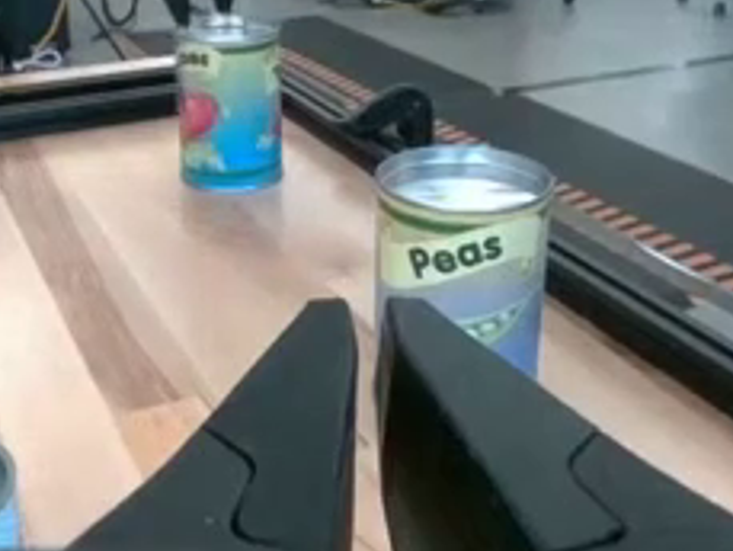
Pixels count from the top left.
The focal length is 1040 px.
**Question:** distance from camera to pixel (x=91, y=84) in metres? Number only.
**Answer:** 0.80

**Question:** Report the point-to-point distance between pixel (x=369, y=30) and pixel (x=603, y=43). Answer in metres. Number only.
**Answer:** 0.95

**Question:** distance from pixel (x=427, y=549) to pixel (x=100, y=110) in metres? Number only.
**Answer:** 0.73

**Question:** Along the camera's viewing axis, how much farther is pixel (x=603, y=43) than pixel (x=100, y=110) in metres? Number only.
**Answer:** 3.41

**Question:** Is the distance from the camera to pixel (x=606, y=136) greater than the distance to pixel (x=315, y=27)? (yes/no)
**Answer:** no

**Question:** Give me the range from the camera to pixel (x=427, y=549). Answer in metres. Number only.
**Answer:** 0.09

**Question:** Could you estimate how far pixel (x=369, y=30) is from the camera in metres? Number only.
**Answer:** 4.31

